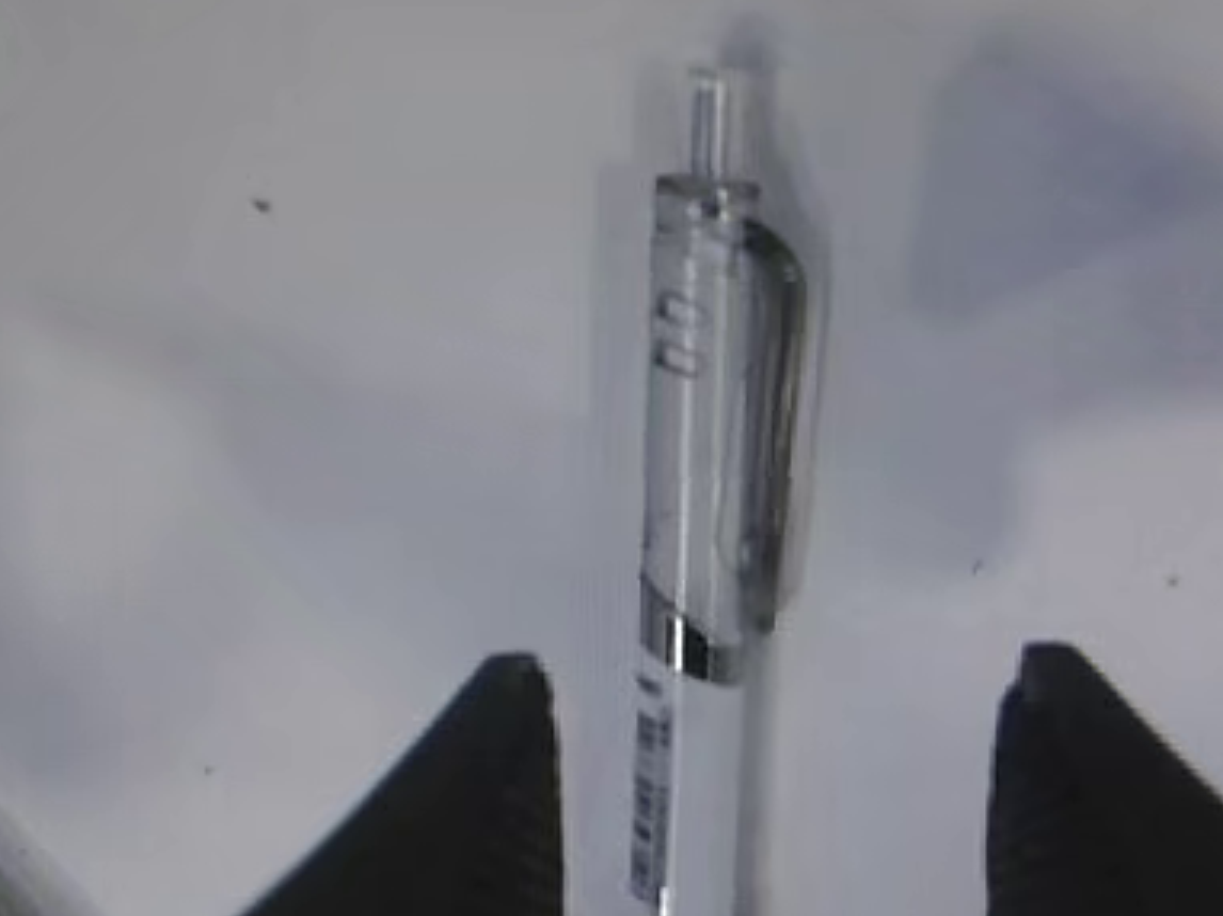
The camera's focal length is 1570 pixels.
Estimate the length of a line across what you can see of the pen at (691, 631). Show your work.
Real size ≈ 1.4 cm
Edge pixels: (640, 629), (765, 634)
Size in pixels = √((765 - 640)² + (634 - 629)²) = 125 px
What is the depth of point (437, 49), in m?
0.17
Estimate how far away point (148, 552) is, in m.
0.18
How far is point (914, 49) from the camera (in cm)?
15.8
